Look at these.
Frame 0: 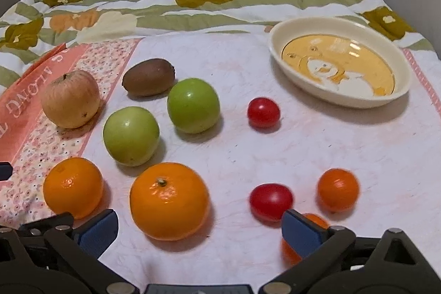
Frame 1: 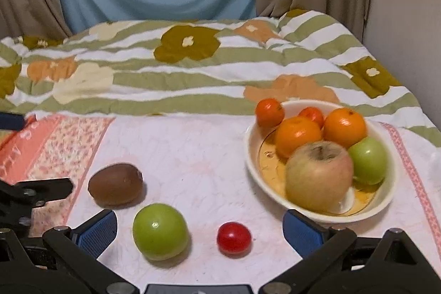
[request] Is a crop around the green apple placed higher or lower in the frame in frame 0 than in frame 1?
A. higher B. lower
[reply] A.
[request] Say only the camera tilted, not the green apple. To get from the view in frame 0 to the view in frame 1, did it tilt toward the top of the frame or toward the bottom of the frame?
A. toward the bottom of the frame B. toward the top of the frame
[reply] B.
